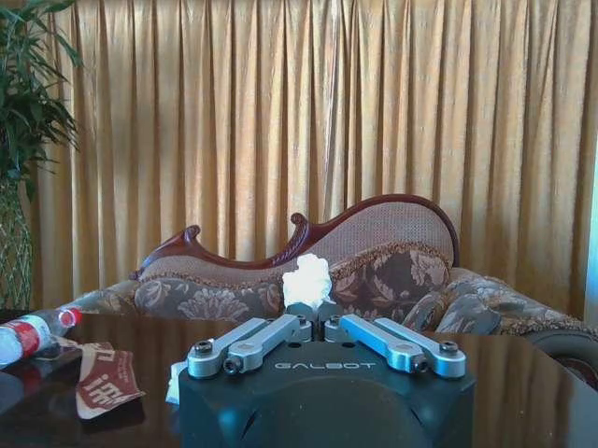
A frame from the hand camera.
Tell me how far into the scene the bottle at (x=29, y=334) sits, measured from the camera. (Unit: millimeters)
543 mm

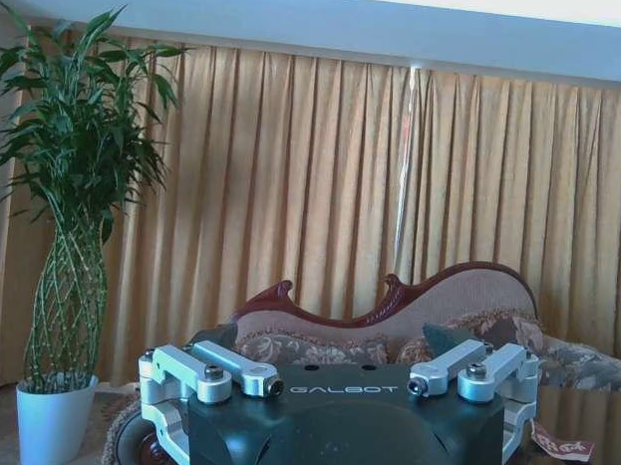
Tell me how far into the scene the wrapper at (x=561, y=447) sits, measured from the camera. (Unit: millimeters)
590 mm

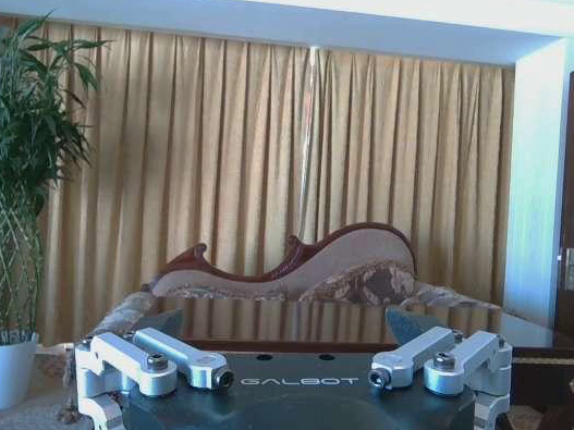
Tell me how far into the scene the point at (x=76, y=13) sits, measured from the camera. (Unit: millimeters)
2620 mm

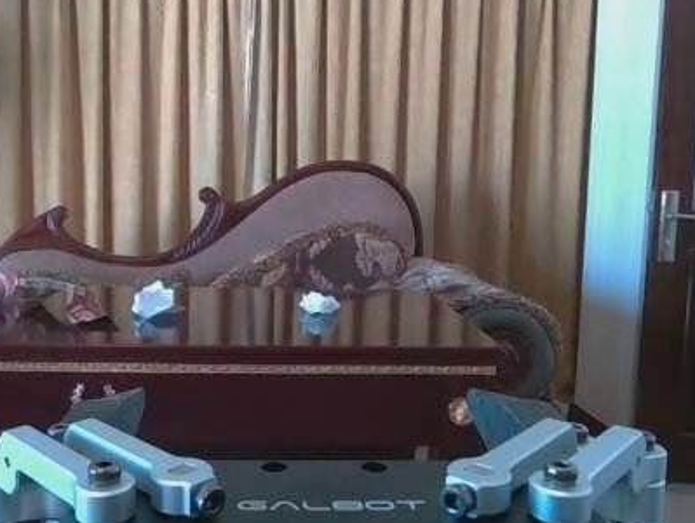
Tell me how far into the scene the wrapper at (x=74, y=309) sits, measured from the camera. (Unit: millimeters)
1084 mm

